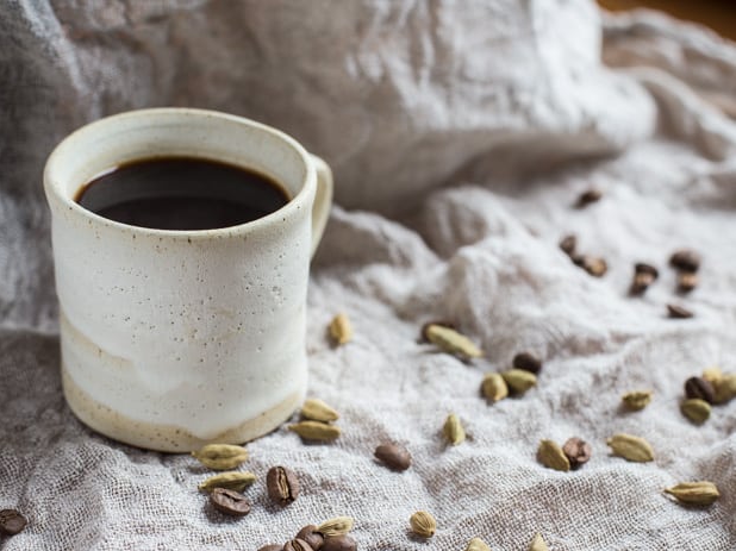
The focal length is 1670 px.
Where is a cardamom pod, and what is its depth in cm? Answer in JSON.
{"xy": [220, 456], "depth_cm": 50.9}
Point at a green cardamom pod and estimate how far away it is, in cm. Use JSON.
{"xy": [229, 481], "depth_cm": 50.0}
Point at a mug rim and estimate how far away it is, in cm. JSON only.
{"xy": [176, 112], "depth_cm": 53.1}
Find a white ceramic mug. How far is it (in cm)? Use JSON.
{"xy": [185, 287], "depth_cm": 48.0}
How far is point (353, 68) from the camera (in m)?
0.602
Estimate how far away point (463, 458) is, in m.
0.514
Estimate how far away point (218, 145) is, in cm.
53.3
